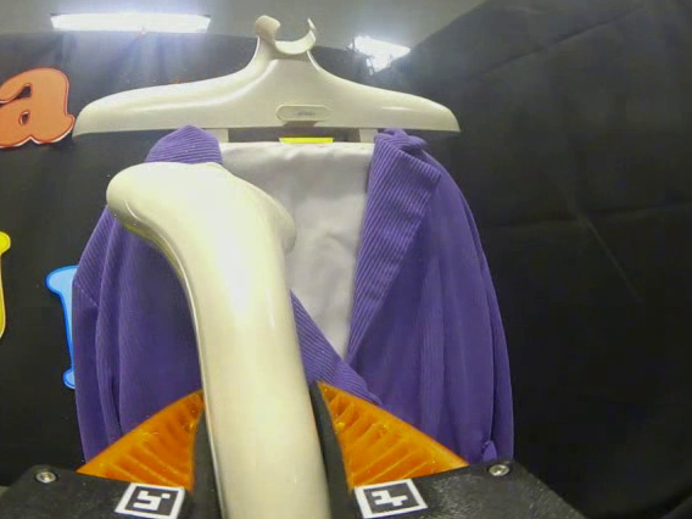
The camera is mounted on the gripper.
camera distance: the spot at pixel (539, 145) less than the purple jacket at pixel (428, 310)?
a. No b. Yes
a. No
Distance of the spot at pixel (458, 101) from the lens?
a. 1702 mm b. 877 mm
b. 877 mm
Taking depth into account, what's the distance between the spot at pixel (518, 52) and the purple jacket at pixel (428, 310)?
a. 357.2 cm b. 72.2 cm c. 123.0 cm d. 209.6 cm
b. 72.2 cm
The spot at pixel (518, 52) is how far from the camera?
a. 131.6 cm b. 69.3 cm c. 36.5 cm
b. 69.3 cm
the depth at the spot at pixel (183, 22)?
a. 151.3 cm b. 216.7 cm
b. 216.7 cm
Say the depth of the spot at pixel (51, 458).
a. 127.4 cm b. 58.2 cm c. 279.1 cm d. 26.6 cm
b. 58.2 cm
